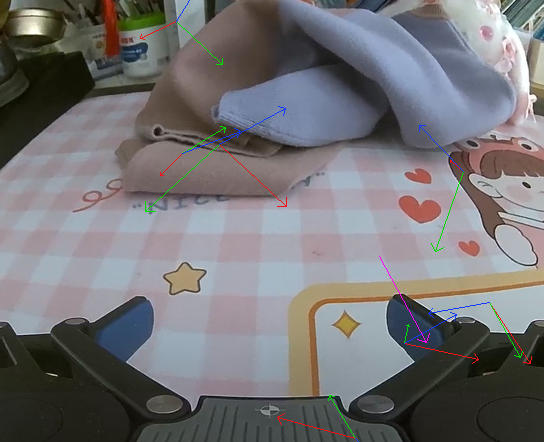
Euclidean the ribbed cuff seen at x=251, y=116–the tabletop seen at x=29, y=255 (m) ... 0.202
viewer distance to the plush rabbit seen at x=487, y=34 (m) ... 0.323
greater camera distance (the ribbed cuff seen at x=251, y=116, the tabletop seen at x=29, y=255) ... ribbed cuff
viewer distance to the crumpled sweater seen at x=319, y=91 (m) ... 0.295
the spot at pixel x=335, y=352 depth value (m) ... 0.168
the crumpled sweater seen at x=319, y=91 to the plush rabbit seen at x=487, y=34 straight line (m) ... 0.238
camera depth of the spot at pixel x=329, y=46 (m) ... 0.281
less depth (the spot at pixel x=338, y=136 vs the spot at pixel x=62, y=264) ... spot at pixel x=62, y=264
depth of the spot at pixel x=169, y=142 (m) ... 0.276
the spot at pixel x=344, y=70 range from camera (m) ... 0.305
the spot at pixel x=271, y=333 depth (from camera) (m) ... 0.178
